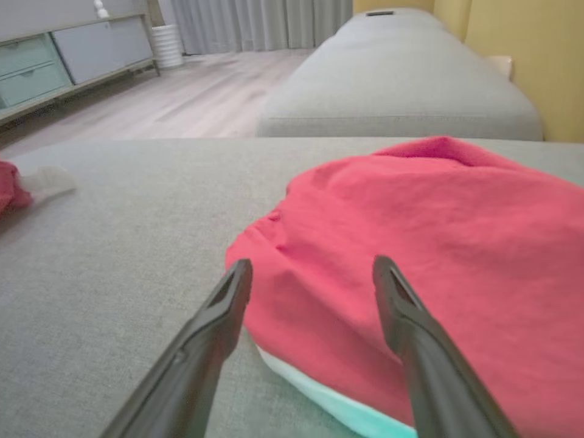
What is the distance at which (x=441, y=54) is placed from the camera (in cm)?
78.4

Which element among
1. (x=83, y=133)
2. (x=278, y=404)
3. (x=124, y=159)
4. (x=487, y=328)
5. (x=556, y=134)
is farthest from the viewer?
(x=83, y=133)

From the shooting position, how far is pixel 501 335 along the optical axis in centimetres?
10.8

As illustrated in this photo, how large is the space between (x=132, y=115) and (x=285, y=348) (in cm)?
216.6

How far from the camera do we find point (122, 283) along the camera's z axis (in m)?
0.208

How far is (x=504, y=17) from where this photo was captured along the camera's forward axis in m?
0.834

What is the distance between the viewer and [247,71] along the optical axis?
8.773ft

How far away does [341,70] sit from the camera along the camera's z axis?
71.6 cm

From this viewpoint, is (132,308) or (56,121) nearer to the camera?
(132,308)

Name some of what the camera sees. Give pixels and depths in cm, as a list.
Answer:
- low cabinet (10, 66): 174.2 cm

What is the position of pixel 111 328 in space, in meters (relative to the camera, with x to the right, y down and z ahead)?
(-0.109, 0.066, 0.181)

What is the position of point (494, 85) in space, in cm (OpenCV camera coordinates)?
(41.1, -27.1, 59.9)

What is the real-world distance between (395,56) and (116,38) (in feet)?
8.102

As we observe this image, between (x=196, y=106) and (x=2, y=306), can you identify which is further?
(x=196, y=106)

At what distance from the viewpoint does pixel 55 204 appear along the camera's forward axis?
0.312 metres

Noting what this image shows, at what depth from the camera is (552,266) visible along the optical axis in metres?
0.110

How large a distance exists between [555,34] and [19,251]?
34.43 inches

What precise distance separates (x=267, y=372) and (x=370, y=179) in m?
0.117
